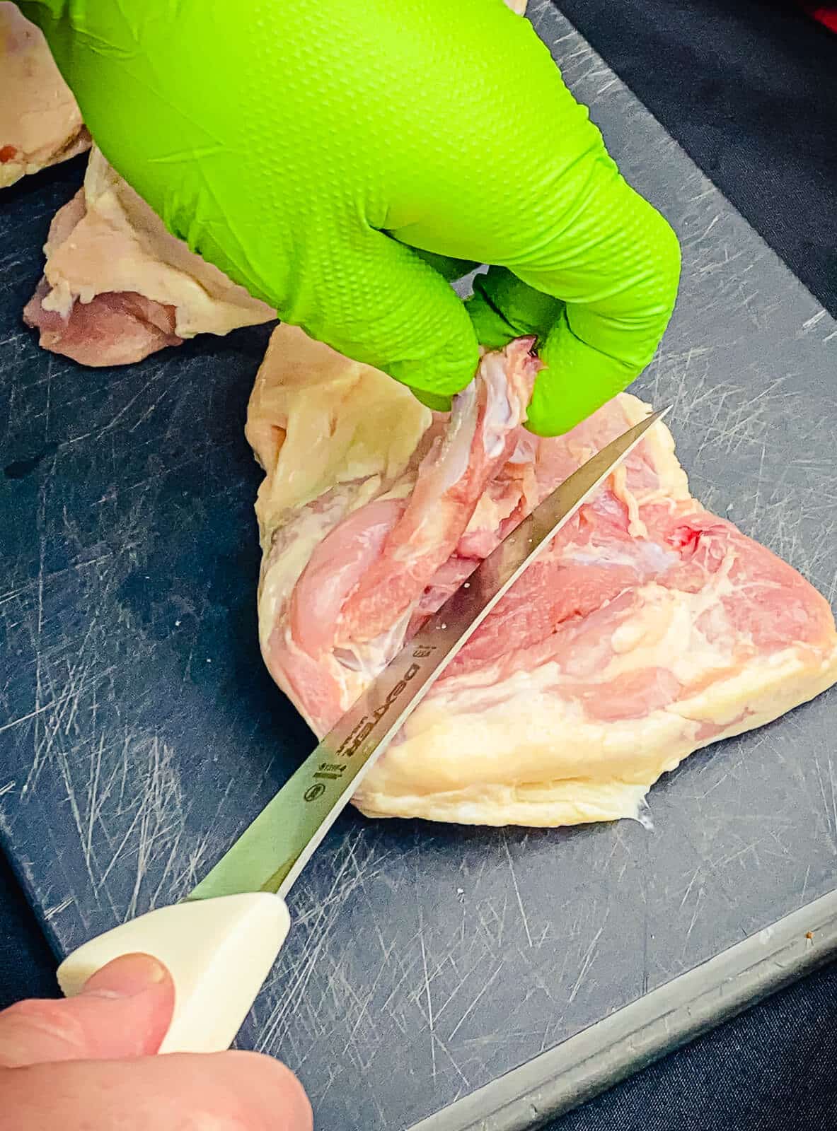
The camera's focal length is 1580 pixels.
Estimate, in the real 3D scene, the distance from the knife at [312, 802] to the stainless steel blade at [395, 697]. I need it in cm. Digits only.
Answer: 4.0
Distance from camera: which is greater, the knife at [312, 802] or the raw pink chicken meat at [126, 280]?
Answer: raw pink chicken meat
Is the stainless steel blade at [395, 697] in front of the white knife handle at [196, 961], as seen from the camera?
Answer: No.
So how far away from us is the point at [125, 456] in this picture, in cm? Digits only.
Answer: 45.3
how far away is the point at [756, 504] from the camera in this shot
I need it in cm. Digits only.
Answer: 44.7
What is the direct line distance between the white knife handle at [196, 961] and the raw pink chicken meat at [126, 280], in cm? Digits only.
Answer: 22.7
